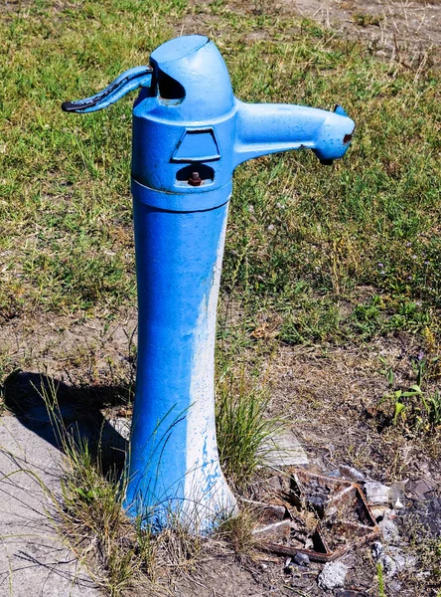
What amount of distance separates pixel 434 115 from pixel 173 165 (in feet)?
14.0

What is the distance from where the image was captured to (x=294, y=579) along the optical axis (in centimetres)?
251

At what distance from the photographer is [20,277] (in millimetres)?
3922

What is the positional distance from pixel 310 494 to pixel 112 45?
15.4 feet

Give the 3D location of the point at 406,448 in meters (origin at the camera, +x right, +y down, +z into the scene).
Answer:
(0.72, 0.58, 3.11)

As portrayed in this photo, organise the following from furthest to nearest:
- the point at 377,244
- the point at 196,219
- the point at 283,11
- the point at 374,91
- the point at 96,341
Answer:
the point at 283,11 > the point at 374,91 > the point at 377,244 > the point at 96,341 > the point at 196,219

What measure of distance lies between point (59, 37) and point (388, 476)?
200 inches

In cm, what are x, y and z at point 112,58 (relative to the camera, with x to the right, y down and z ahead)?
(-84, -187, 622)

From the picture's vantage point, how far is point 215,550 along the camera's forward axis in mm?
2525

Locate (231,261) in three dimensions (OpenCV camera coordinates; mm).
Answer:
(58, -189, 4070)

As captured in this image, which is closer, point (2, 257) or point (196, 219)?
point (196, 219)

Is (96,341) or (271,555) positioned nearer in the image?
(271,555)

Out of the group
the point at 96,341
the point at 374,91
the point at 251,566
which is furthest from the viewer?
the point at 374,91

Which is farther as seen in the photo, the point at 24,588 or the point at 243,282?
the point at 243,282

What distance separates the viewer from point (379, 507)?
2814 millimetres

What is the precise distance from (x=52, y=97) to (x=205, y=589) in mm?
4083

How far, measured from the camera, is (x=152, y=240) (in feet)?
6.98

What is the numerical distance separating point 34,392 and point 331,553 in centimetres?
131

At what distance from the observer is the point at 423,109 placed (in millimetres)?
5844

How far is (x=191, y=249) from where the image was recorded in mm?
2133

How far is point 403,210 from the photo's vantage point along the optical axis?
458cm

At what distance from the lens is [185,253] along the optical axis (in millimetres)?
2133

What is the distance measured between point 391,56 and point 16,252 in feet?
13.9
